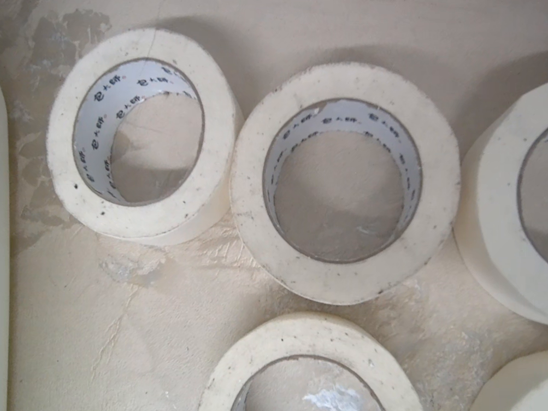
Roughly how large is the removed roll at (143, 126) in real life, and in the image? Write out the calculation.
Real size ≈ 11.4 cm
Edge pixels: (127, 239), (158, 29)
Size in pixels = √((158 - 127)² + (239 - 29)²) = 212 px
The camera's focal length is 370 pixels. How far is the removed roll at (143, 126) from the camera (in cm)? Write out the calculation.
Distance = focal length · real size / size in pixels = 370 · 11.4 / 212 = 19.9 cm
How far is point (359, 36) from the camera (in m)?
0.231
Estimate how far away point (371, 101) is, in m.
0.190
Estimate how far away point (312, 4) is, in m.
0.238
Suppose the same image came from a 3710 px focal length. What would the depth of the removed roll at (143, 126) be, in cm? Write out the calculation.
Distance = focal length · real size / size in pixels = 3710 · 11.4 / 212 = 199.5 cm
